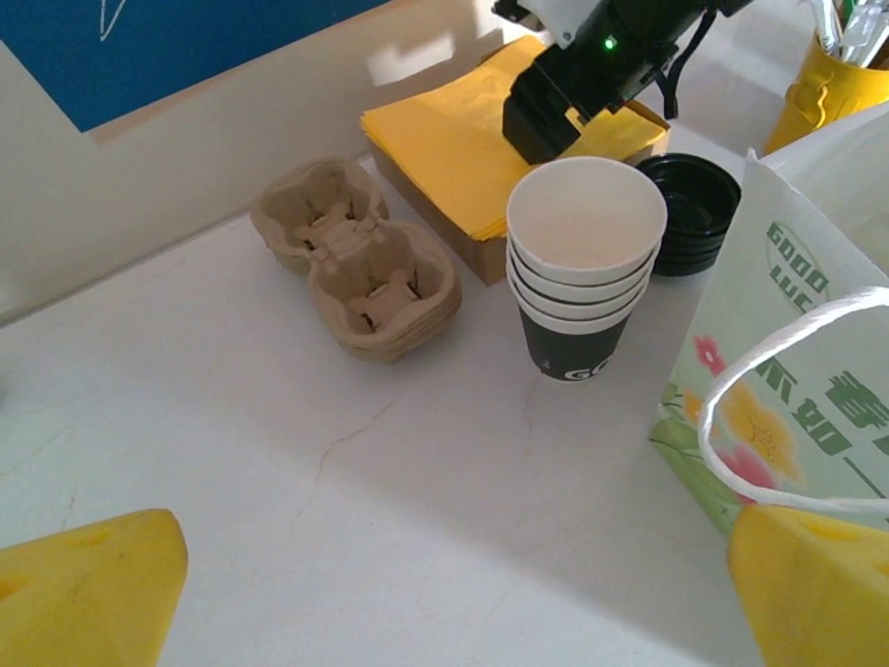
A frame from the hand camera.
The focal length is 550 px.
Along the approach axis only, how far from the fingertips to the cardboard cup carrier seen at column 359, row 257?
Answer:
0.354 metres.
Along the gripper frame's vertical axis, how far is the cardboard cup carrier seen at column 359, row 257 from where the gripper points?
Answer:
0.064 metres down.
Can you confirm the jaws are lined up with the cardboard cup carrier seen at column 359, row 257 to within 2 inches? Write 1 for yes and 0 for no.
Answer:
0
